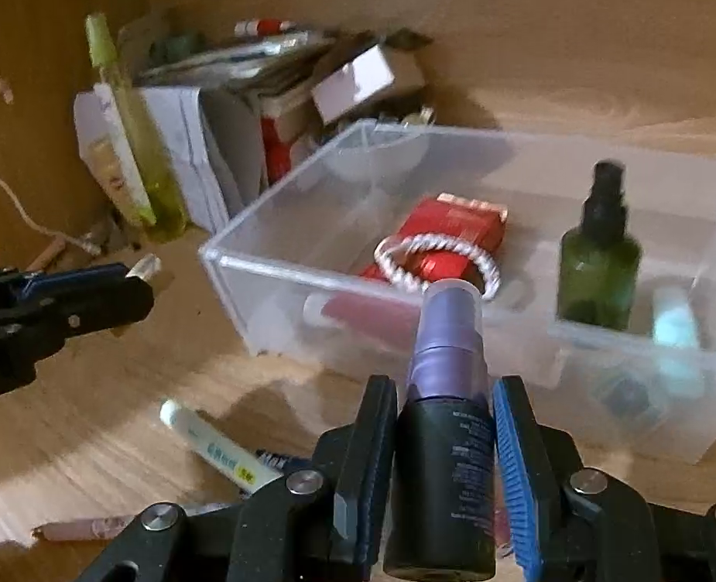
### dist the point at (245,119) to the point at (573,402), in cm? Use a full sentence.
The point at (573,402) lies at a distance from the point at (245,119) of about 32.1 centimeters.

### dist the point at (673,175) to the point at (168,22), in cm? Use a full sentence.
The point at (168,22) lies at a distance from the point at (673,175) of about 54.6 centimeters.

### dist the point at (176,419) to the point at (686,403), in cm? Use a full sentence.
The point at (686,403) lies at a distance from the point at (176,419) of about 23.8 centimeters.

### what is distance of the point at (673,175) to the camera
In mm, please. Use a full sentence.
The camera is separated from the point at (673,175) by 231 millimeters.

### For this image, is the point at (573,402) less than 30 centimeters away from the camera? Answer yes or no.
Yes.

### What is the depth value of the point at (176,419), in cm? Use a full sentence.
The estimated depth of the point at (176,419) from the camera is 23.6 centimeters.

